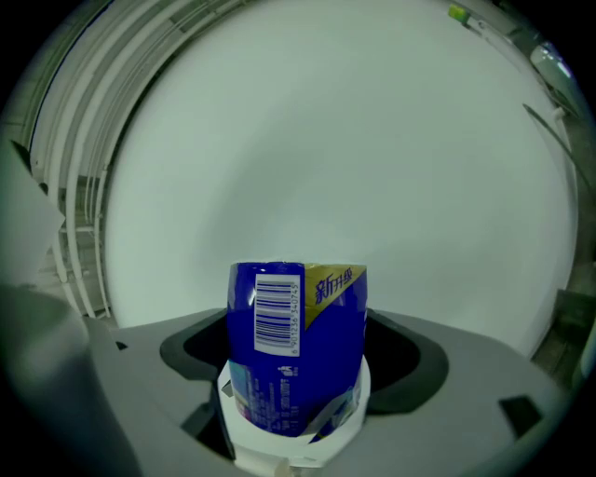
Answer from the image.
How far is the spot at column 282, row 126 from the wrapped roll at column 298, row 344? 24.5 cm
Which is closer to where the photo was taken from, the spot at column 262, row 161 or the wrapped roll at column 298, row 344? the wrapped roll at column 298, row 344
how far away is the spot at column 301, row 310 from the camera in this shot 6.9 cm
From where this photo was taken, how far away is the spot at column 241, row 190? 19.3 cm
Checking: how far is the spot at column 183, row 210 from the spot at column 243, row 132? 18.8 cm
